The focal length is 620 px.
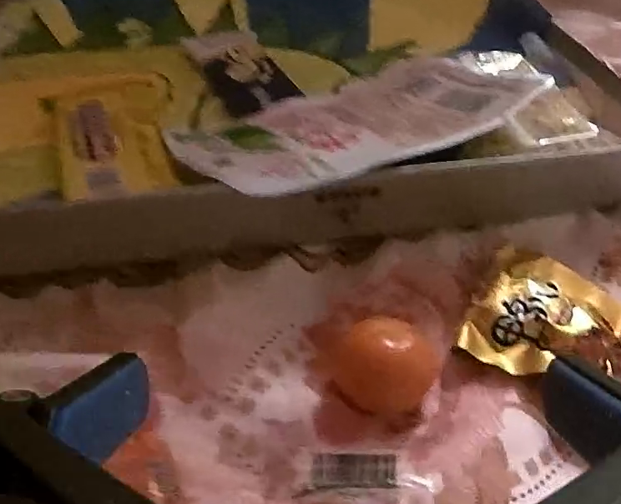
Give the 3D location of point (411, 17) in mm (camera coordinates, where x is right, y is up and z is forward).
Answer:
(71, 166, 414)

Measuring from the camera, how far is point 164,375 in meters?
0.21

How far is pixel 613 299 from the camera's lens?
23.2 cm

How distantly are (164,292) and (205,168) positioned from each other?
0.166 ft

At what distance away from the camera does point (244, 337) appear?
0.734ft

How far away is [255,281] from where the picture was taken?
239 millimetres

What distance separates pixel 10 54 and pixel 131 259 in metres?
0.22

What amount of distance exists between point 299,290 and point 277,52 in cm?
19.0

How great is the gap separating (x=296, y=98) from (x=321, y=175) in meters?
0.11

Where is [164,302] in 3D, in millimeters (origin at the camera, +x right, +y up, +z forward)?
(-56, -20, 232)

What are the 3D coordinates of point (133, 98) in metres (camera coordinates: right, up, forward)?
(-0.092, 0.078, 0.303)

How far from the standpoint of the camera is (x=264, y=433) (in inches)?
7.83

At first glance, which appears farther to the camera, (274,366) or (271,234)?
(271,234)

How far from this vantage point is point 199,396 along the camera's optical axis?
206mm

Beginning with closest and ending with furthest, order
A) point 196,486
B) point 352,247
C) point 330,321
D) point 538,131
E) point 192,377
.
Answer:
1. point 196,486
2. point 192,377
3. point 330,321
4. point 352,247
5. point 538,131

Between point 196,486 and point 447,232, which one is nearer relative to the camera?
point 196,486

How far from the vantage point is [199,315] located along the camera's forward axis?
0.23 metres

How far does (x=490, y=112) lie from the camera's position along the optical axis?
25.8 cm

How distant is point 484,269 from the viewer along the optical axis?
252 mm

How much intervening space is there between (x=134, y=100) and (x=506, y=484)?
0.807 ft

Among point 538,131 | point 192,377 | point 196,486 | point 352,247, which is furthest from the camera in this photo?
point 538,131

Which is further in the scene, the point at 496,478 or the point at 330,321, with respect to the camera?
the point at 330,321

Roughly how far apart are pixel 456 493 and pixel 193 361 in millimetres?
100
